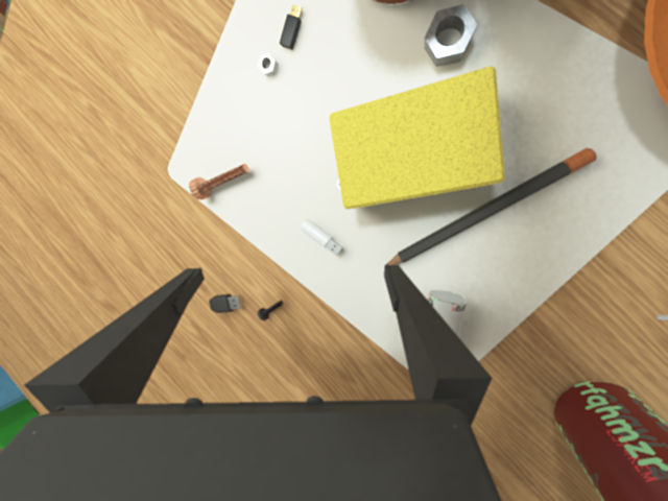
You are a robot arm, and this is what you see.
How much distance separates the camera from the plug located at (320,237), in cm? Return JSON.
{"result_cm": 21.8}
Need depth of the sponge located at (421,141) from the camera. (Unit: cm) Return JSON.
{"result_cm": 16.0}
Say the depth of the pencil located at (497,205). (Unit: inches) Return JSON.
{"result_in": 7.1}
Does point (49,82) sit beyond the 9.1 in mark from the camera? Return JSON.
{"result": true}
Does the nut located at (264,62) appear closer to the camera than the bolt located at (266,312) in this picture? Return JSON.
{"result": true}
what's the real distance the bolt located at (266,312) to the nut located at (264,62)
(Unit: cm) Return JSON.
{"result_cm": 20.6}
